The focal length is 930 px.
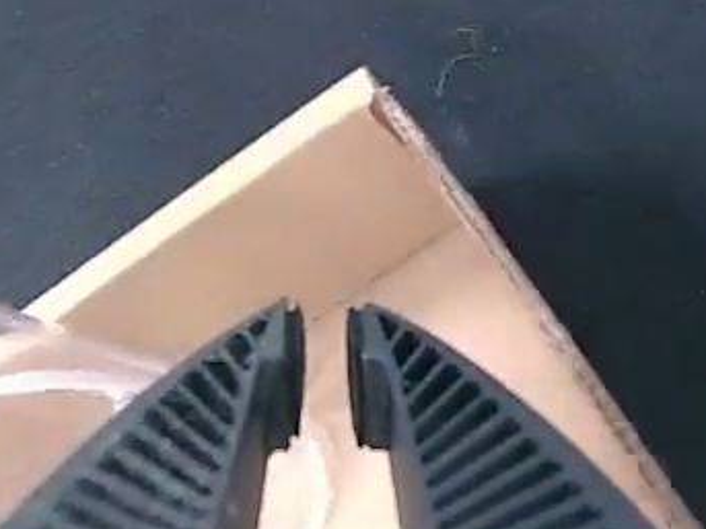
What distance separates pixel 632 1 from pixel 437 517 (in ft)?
0.383

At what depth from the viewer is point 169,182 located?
8.35 inches

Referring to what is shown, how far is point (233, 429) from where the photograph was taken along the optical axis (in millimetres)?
110

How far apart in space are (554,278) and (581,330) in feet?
0.035

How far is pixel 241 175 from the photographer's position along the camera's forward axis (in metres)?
0.147

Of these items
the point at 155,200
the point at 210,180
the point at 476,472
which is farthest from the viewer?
the point at 155,200

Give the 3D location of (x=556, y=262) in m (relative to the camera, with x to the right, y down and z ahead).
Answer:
(0.037, 0.000, 0.168)

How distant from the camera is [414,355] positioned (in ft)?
0.394

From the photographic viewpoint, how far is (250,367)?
120 millimetres

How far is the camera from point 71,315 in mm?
158

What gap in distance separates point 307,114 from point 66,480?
0.068 metres

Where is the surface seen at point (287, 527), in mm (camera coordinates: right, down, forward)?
(-12, 48, 176)

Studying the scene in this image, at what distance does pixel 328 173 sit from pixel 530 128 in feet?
0.155

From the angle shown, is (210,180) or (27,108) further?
(27,108)

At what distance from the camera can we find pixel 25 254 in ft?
0.741

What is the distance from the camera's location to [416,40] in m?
0.193

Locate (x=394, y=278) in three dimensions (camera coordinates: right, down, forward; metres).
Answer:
(0.008, 0.003, 0.182)

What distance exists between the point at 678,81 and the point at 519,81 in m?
0.030

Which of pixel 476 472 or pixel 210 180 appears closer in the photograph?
pixel 476 472

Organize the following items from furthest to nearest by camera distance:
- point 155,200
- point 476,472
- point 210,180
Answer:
1. point 155,200
2. point 210,180
3. point 476,472

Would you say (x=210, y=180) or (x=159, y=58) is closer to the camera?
(x=210, y=180)

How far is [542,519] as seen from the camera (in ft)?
0.313
